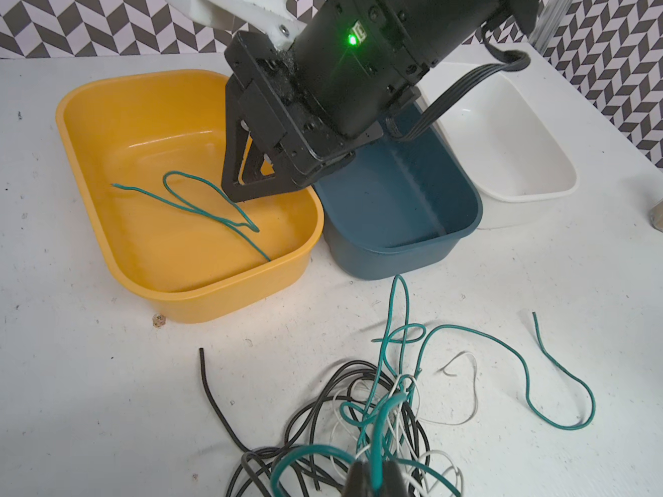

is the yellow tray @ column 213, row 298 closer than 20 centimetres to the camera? Nope
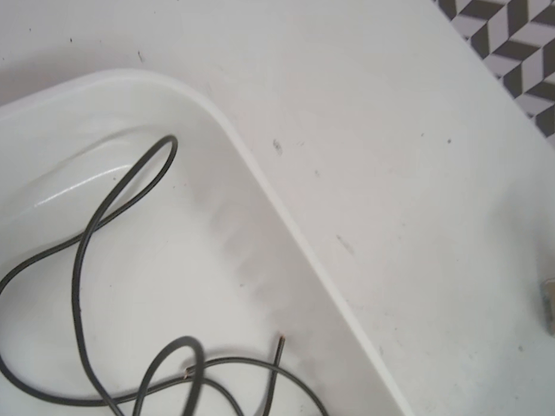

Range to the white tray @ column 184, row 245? 22.9 centimetres
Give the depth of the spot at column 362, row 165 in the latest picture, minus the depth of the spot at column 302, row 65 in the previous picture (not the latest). 12.7 centimetres
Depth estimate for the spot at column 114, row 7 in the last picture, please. 27.1 centimetres
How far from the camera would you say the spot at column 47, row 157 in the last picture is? 18.5 centimetres
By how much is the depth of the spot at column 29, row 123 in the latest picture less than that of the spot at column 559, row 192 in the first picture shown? 24.8 centimetres
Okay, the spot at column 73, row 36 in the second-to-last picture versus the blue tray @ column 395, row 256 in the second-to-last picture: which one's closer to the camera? The blue tray @ column 395, row 256 in the second-to-last picture
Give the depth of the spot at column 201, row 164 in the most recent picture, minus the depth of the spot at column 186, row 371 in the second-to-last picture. -5.1 centimetres
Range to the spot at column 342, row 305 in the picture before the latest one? 33.5 centimetres
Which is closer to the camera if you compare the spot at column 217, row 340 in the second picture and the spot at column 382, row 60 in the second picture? The spot at column 217, row 340 in the second picture
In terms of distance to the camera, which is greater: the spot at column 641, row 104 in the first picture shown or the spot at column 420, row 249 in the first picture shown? The spot at column 641, row 104 in the first picture shown
